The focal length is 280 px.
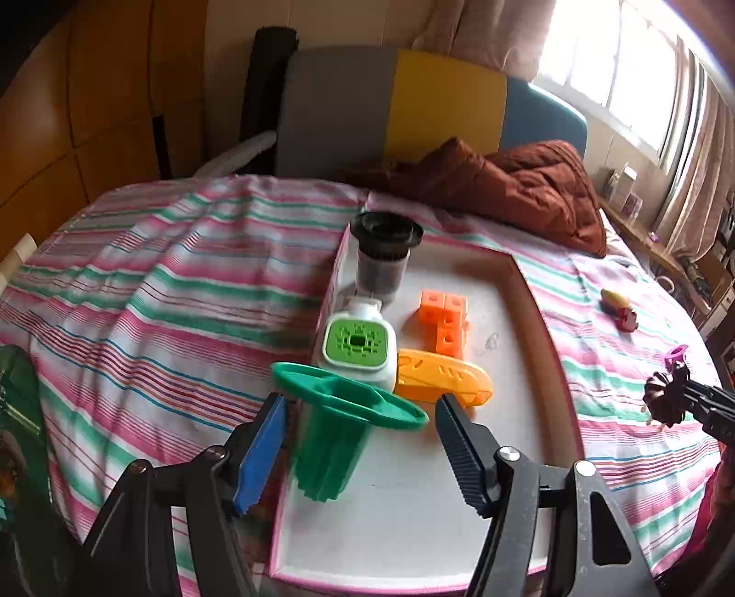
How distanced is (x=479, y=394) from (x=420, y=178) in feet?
1.07

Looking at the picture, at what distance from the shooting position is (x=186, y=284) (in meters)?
0.25

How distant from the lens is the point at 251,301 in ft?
0.79

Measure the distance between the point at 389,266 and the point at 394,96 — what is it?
82.6 cm

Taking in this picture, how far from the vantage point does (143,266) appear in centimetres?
26.6

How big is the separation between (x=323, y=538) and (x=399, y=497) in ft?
0.17

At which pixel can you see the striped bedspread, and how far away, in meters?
(184, 284), 0.252 meters

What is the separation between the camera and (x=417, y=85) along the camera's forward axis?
2.157 feet

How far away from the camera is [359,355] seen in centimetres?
15.9

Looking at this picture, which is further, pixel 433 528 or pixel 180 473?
pixel 433 528

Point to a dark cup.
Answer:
(384, 257)

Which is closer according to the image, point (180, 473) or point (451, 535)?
point (180, 473)

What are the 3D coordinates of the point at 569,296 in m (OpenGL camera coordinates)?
(0.284, 0.033, -0.309)

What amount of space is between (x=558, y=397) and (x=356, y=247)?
235 millimetres

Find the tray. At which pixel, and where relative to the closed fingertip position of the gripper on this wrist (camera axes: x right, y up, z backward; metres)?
(542, 330), offset (0.160, 0.026, -0.082)

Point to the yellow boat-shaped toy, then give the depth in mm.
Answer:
(440, 376), 174 mm

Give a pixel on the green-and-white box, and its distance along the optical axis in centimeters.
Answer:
[357,348], 16.2 centimeters

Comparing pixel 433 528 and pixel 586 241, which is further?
pixel 586 241

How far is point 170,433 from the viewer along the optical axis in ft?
0.50

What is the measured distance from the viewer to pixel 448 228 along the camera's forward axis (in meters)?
0.37

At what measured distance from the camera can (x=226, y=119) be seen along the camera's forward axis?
3.196 ft

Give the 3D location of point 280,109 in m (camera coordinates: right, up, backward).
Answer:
(-0.286, 0.746, -0.765)
